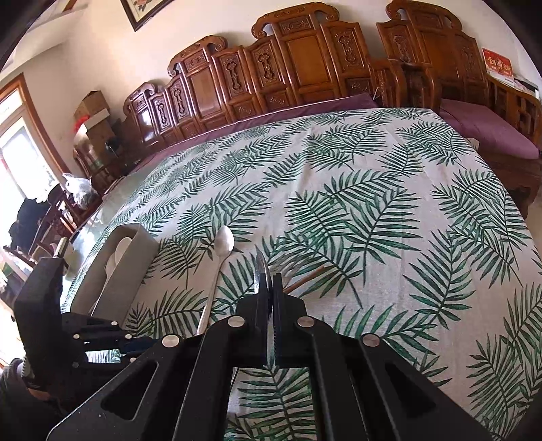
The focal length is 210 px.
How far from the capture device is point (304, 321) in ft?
0.262

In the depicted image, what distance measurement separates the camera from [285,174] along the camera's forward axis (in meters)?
0.349

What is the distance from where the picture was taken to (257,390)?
5.51 inches

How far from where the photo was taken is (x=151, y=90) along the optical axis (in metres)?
1.219

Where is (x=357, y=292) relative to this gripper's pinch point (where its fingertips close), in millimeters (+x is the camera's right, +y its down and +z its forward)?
(80, 22, 46)

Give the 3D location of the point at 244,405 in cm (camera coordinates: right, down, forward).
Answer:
(-2.2, 15.3, 13.1)

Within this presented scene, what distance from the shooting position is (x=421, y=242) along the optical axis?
0.180 metres

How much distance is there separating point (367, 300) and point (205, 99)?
1494mm

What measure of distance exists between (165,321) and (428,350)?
0.923ft

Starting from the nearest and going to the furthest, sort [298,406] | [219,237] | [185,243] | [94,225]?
[298,406], [219,237], [185,243], [94,225]

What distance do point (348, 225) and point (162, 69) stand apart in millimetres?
1775

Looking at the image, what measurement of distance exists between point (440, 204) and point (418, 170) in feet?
0.256

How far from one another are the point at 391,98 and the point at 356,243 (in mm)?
706

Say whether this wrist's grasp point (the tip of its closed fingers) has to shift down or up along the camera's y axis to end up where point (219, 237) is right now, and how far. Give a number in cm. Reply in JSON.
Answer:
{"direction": "up", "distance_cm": 2.5}

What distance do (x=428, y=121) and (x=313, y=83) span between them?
0.830m

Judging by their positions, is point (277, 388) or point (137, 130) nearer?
point (277, 388)

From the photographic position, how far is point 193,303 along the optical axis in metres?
0.227

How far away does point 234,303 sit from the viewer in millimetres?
211

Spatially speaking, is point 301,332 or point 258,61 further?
point 258,61

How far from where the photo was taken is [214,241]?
273 millimetres

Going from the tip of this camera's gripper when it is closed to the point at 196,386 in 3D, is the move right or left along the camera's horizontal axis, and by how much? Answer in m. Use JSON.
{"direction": "left", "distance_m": 0.022}

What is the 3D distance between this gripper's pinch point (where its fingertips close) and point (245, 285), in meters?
0.101

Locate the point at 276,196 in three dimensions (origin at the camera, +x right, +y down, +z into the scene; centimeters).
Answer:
(1.0, -4.9, 31.3)

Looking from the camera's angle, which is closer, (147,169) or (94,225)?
(94,225)

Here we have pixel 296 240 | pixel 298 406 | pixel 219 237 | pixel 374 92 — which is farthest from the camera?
pixel 374 92

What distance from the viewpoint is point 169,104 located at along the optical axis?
1283mm

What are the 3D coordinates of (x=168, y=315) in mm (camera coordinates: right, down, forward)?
(-127, 109, 224)
